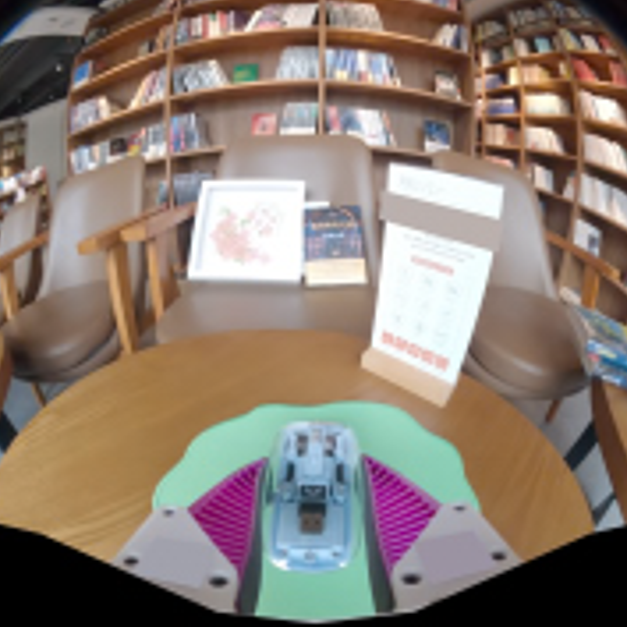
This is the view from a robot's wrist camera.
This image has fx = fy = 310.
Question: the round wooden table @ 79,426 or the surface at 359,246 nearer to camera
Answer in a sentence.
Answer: Looking at the round wooden table @ 79,426 and the surface at 359,246, what sits nearer the lens is the round wooden table @ 79,426.

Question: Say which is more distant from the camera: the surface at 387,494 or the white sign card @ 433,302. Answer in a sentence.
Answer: Of the surface at 387,494 and the white sign card @ 433,302, the more remote from the camera is the white sign card @ 433,302.

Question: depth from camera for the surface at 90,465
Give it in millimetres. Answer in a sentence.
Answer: Measured from the camera, the surface at 90,465 is 203 millimetres away.

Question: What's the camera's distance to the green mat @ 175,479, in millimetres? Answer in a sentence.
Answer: From the viewpoint of this photo, the green mat @ 175,479 is 208 millimetres away.

